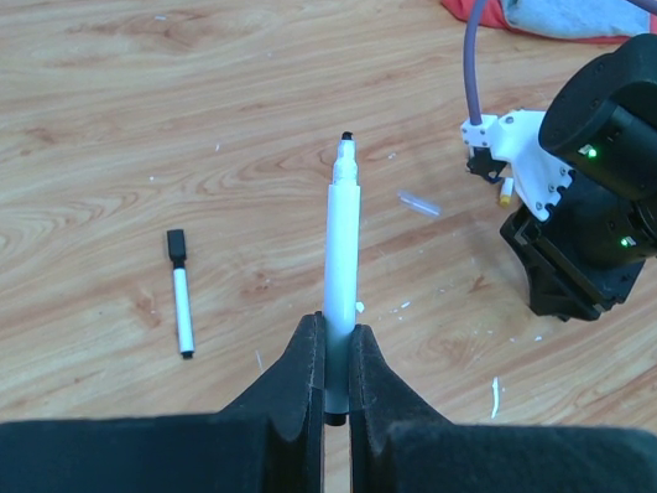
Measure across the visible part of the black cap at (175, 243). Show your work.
Actual size ≈ 3.0 cm
Edge pixels: (174, 229), (179, 266)
Size in pixels = √((179 - 174)² + (266 - 229)²) = 37 px
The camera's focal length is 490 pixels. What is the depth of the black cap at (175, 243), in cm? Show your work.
Distance from the camera = focal length · actual size / size in pixels = 490 · 3.0 / 37 = 39.7 cm
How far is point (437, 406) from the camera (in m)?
0.389
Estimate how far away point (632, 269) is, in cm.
35.2
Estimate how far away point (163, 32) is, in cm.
47.3
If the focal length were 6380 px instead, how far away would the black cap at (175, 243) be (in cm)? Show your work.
Distance from the camera = focal length · actual size / size in pixels = 6380 · 3.0 / 37 = 517.3 cm
